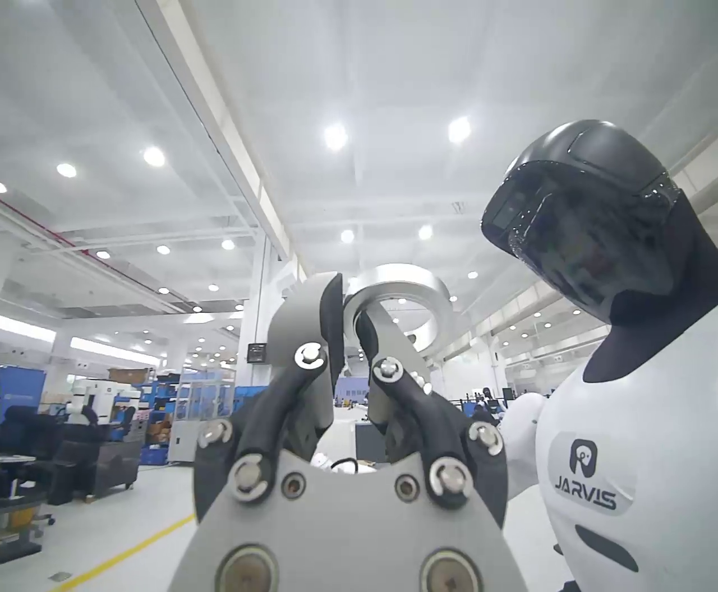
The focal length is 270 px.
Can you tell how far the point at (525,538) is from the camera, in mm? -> approx. 2084 millimeters
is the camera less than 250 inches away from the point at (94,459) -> yes
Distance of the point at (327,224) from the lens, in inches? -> approx. 239.1 inches
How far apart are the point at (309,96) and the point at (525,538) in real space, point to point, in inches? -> approx. 227.5 inches
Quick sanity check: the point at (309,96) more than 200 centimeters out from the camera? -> yes
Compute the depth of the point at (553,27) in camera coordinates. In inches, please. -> approx. 120.9 inches
